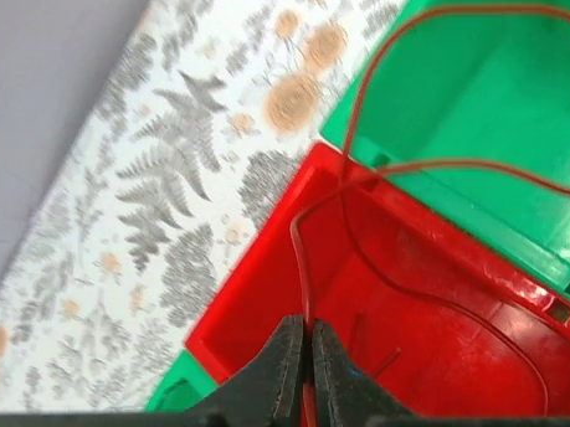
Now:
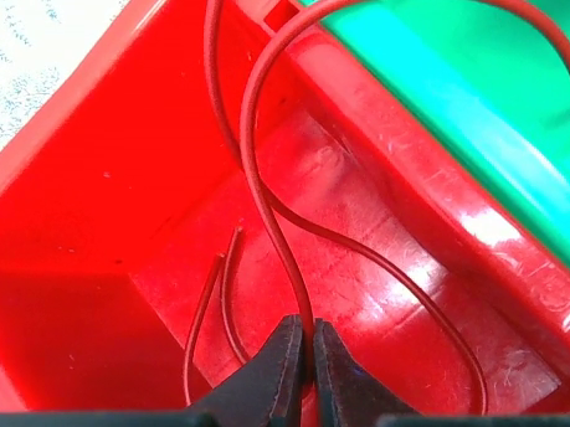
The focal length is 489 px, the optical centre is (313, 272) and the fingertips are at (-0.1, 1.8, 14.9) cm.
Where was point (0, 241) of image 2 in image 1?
[229, 323]
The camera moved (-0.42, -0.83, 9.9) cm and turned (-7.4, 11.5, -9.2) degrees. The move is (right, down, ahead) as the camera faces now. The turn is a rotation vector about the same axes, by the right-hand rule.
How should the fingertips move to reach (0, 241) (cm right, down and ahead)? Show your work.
Same point in image 1: (229, 323)
Lens distortion: small
With the camera's turn undone = (229, 323) rotated by (7.4, -11.5, 9.2) degrees = (121, 238)
Shift in x = 121 − 0 = 121 px
Pixels from centre = 121 − 313 = -192 px
Depth = (focal length × move right − pixels from centre × move ahead) / shift = (489 × (-0.42) − (-192) × 9.9) / 121 = (-205.38 − (-1900.8)) / 121 = 1695.42 / 121 = 14.0 cm
Right of the camera = (x − centre x) × depth / focal length = (0 − 313) × 14.0 / 489 = -9.0 cm
Down from the camera = (y − centre y) × depth / focal length = (241 − 272) × 14.0 / 489 = -0.9 cm
From the fingertips = (right, down, depth) − fingertips = (-9.0, -0.9, 14.0) − (-0.1, 1.8, 14.9) = (-8.9, -2.7, -0.9) cm
Between the fingers? no
